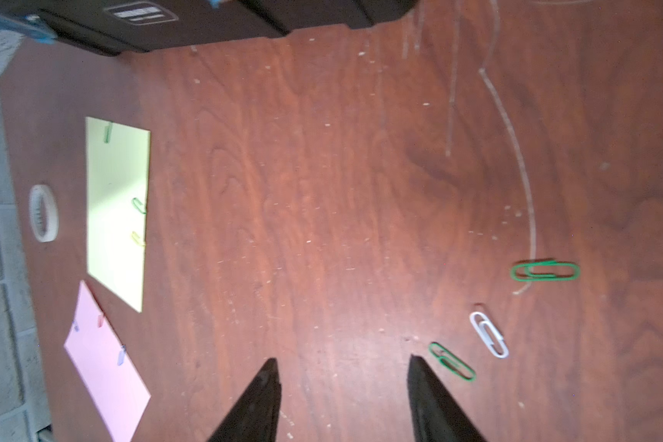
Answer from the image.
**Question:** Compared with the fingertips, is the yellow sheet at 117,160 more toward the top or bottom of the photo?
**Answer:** The yellow sheet at 117,160 is closer to the top edge than the fingertips.

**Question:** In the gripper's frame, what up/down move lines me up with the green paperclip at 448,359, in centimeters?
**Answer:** Move the gripper 4.8 centimeters down.

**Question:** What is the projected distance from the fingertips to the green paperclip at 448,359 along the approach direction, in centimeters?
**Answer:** The green paperclip at 448,359: 4.4 centimeters.

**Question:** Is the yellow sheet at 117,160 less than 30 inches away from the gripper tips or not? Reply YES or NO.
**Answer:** YES

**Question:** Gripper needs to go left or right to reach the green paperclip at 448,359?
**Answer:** I'd say right.

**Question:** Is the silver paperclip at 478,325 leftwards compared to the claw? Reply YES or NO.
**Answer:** NO

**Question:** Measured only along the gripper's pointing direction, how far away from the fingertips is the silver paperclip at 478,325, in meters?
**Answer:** 0.046 meters in the pointing direction.

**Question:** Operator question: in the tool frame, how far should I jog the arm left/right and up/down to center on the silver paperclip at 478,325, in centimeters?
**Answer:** You'd move 7.4 centimeters right and 2.5 centimeters down.

